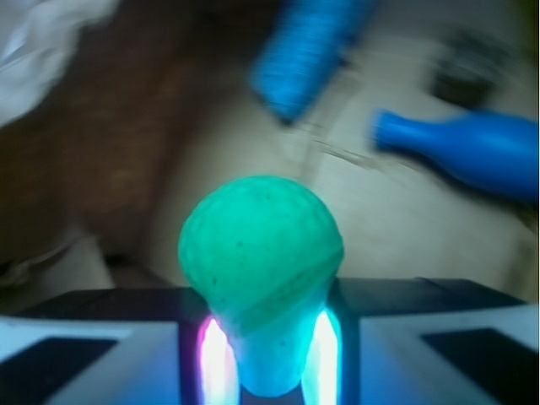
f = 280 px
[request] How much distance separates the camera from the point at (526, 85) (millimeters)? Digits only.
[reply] 124
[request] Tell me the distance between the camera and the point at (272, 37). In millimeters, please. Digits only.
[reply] 160
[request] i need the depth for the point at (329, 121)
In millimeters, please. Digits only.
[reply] 146
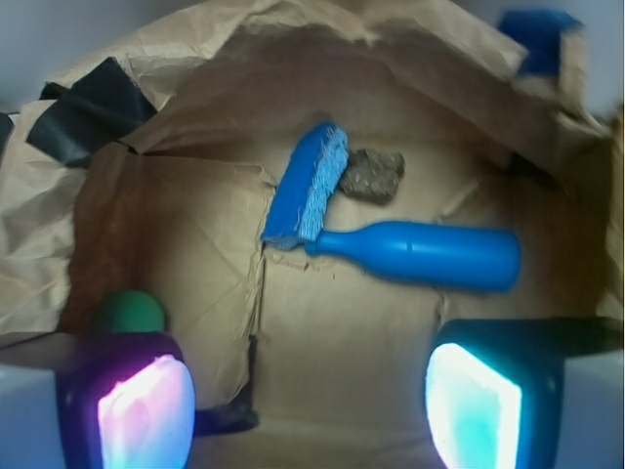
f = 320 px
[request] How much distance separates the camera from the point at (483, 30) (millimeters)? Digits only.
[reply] 107
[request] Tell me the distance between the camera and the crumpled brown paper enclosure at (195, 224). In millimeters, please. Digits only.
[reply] 203
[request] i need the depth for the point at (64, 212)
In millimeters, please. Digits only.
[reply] 113
